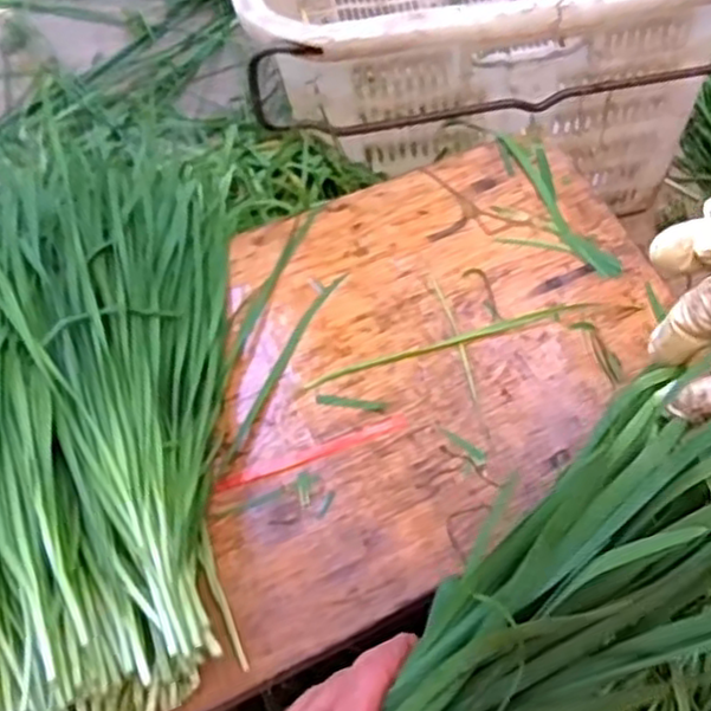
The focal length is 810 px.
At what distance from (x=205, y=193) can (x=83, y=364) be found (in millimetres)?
186

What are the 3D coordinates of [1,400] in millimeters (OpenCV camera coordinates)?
(-189, 25, 483)

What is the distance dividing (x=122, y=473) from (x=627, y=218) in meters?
0.662

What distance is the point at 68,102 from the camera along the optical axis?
1.077m

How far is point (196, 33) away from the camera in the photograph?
1.120 meters

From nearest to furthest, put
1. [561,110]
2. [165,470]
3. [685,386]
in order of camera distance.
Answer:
[685,386], [165,470], [561,110]

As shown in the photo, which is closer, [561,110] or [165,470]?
[165,470]

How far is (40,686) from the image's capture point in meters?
0.404

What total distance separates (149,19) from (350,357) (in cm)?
78.9

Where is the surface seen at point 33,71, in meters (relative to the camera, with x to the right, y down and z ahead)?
(-0.399, -0.364, 1.120)

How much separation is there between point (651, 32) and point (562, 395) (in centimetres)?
38.0

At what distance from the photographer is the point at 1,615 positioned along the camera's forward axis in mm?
423

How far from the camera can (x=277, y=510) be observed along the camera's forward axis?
0.495 m

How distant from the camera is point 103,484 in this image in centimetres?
44.6

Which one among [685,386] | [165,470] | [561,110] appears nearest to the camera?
[685,386]

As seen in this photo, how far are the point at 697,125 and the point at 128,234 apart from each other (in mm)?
705

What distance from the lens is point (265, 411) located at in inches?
20.80

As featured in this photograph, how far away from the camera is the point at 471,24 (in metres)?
0.628

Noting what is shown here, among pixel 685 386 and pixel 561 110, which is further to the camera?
pixel 561 110

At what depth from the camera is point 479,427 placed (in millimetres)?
502

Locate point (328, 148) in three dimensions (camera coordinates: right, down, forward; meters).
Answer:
(-0.019, -0.184, 0.732)

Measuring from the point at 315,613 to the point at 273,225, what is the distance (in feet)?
0.935
